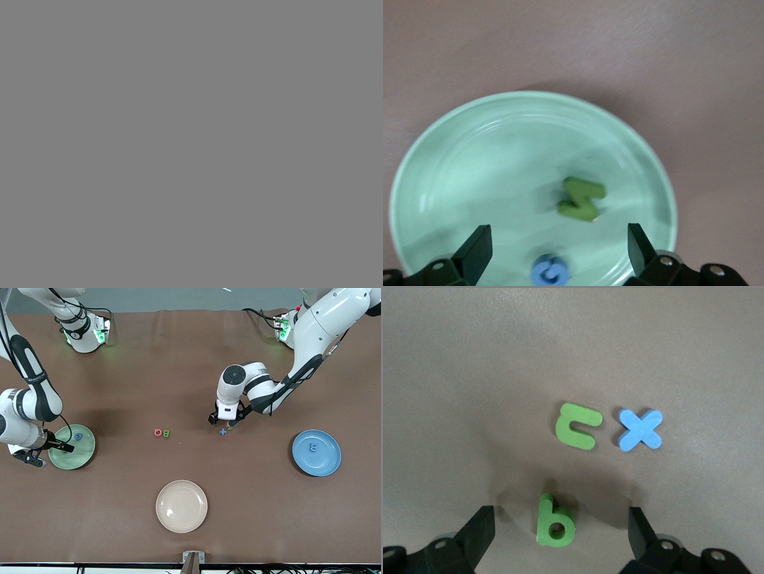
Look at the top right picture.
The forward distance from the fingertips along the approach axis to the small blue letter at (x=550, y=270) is 0.8 inches.
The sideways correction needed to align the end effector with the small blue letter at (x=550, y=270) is 0.4 inches left.
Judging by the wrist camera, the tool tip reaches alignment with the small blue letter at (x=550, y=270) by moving down.
